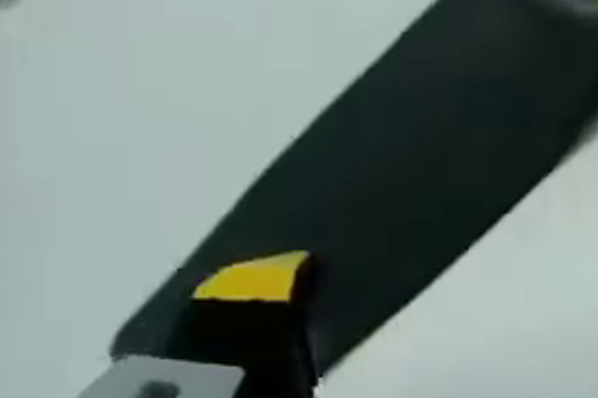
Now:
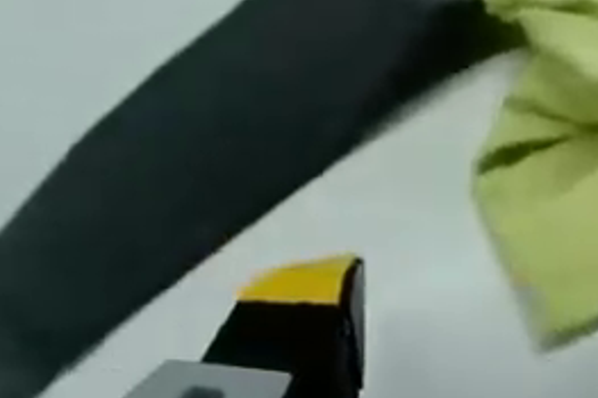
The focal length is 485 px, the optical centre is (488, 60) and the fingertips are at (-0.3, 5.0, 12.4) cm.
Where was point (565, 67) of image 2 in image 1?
out of view
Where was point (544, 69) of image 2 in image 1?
out of view
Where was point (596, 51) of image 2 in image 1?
out of view
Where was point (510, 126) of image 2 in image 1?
out of view
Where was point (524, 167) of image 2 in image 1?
out of view
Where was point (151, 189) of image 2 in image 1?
[354, 222]
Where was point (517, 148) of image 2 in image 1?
out of view
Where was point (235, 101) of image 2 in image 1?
[427, 129]
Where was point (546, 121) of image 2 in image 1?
out of view
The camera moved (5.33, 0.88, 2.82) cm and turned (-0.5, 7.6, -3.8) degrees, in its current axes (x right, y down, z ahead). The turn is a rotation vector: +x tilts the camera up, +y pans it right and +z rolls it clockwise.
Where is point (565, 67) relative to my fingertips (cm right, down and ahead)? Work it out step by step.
In image 1: out of view, so can't triangulate
Estimated depth ≈ 17.2 cm
Right of the camera = (x - centre x) * depth / focal length = (565 - 488) * 17.2 / 485 = 2.7 cm
Down from the camera = (y - centre y) * depth / focal length = (67 - 60) * 17.2 / 485 = 0.2 cm
From the fingertips = (right, down, depth) - fingertips = (2.7, 0.2, 17.2) - (-0.3, 5.0, 12.4) = (3.0, -4.8, 4.8) cm
Between the fingers? no
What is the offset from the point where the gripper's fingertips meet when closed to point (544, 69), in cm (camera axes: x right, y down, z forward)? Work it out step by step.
In image 1: out of view, so can't triangulate
Estimated depth ≈ 18.2 cm
Right of the camera = (x - centre x) * depth / focal length = (544 - 488) * 18.2 / 485 = 2.1 cm
Down from the camera = (y - centre y) * depth / focal length = (69 - 60) * 18.2 / 485 = 0.3 cm
From the fingertips = (right, down, depth) - fingertips = (2.1, 0.3, 18.2) - (-0.3, 5.0, 12.4) = (2.4, -4.7, 5.8) cm
Between the fingers? no
